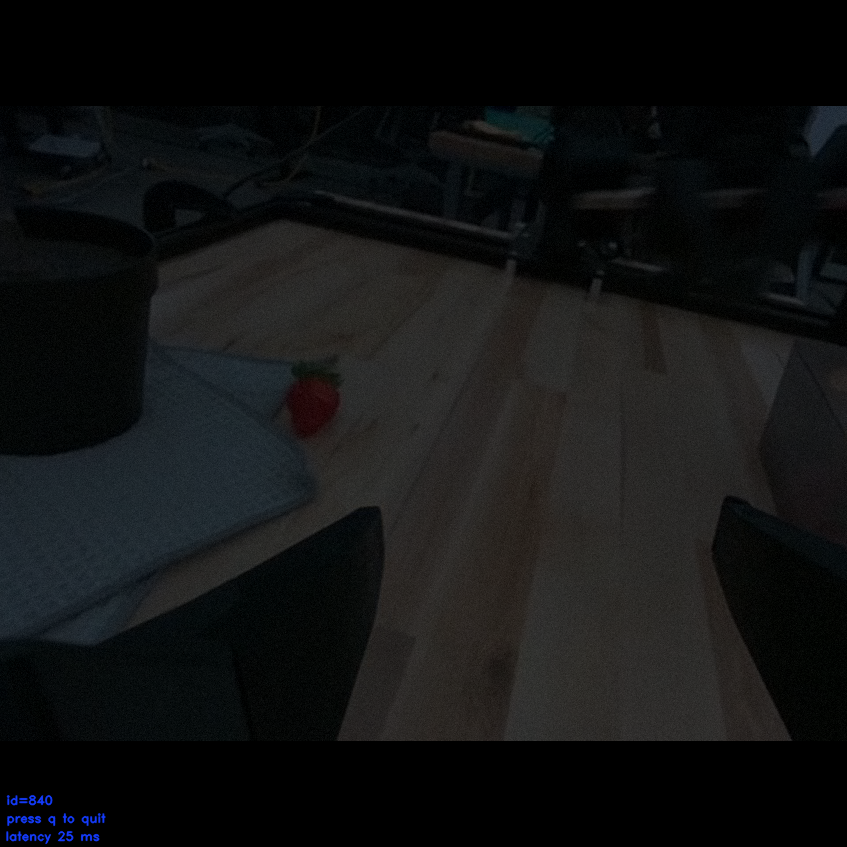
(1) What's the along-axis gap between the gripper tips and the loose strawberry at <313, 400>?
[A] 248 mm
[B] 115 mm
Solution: A
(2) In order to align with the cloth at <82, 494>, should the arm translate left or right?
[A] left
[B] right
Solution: A
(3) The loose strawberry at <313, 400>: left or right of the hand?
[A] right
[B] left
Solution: B
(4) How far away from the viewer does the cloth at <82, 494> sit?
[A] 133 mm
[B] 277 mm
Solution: B
